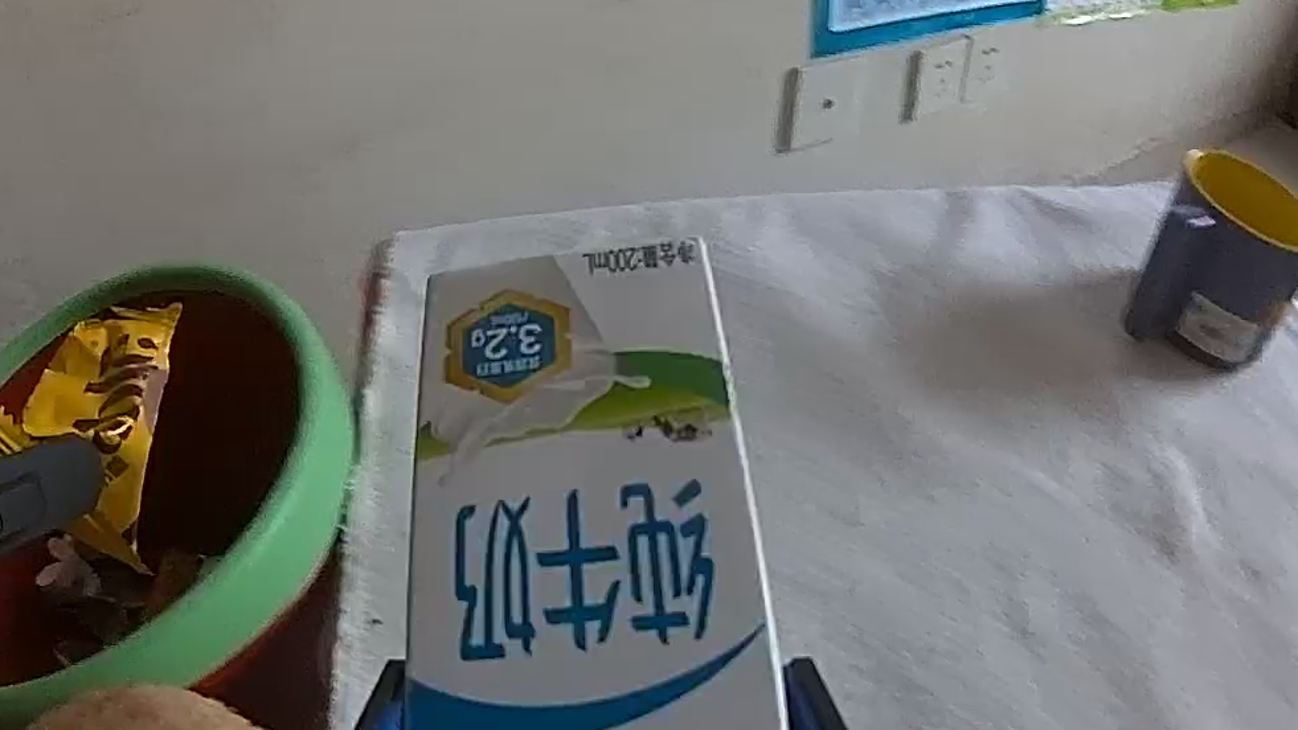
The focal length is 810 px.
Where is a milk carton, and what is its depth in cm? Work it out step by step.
Location: (594, 684)
Endpoints: (410, 600), (764, 574)
Apparent size = sqrt((764 - 410)**2 + (600 - 574)**2) = 355 px
Real size ~ 5.0 cm
Distance from the camera = focal length * real size / apparent size = 810 * 5.0 / 355 = 11.4 cm
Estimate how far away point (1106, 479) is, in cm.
29.0
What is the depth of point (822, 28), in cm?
62.5
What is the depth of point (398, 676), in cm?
11.1
